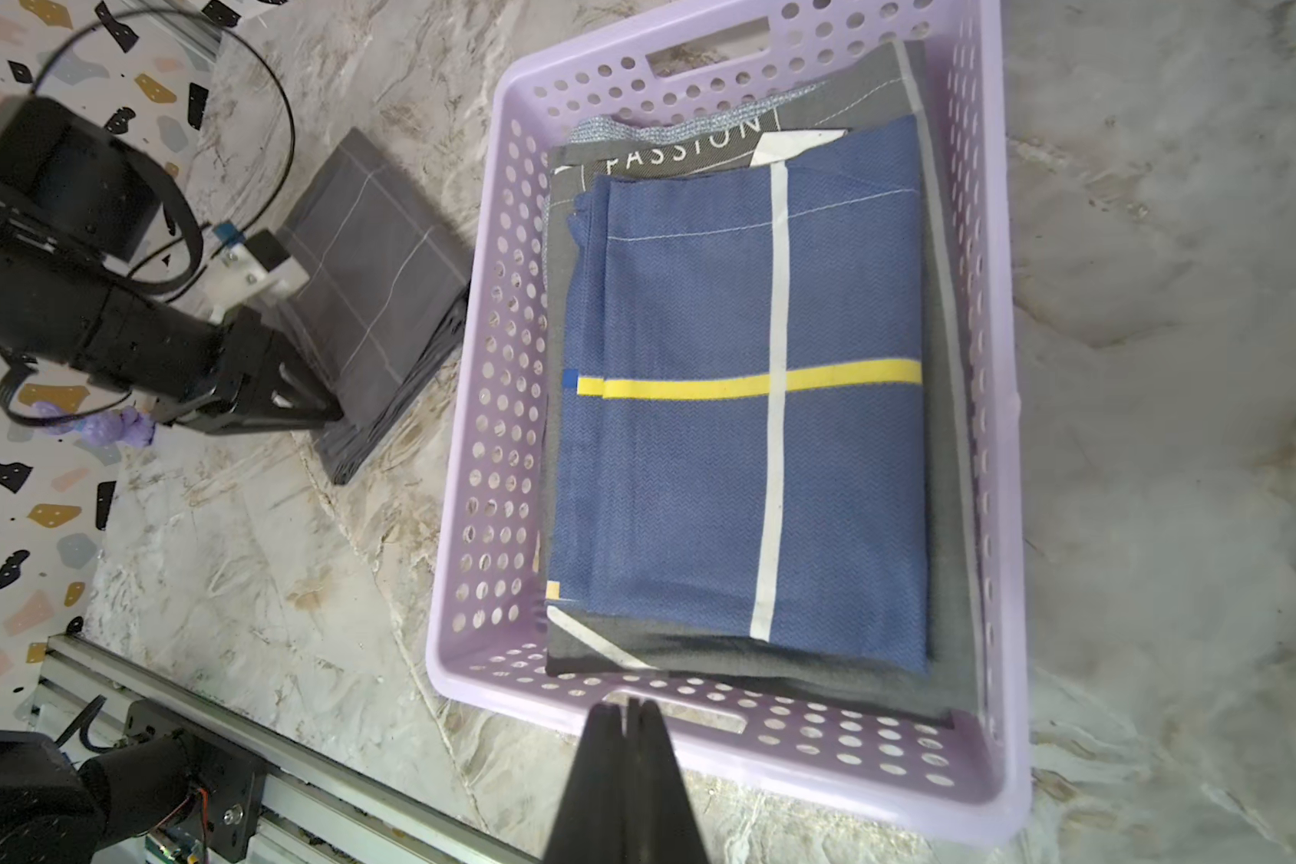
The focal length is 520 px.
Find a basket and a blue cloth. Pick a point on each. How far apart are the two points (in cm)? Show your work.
Basket: pixel (941, 782), depth ≈ 18.2 cm
Blue cloth: pixel (661, 482), depth ≈ 25.3 cm
Difference in the image plane ≈ 13.3 cm
Depth difference = 25.3 - 18.2 = 7.1 cm
Straight-line distance = sqrt(difference in the image plane^2 + depth difference^2) = sqrt(13.3^2 + 7.1^2) = 15.1 cm
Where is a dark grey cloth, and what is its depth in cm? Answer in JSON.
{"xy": [374, 318], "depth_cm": 43.7}
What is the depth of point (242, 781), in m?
0.411
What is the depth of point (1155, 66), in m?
0.247
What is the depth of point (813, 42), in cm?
26.5
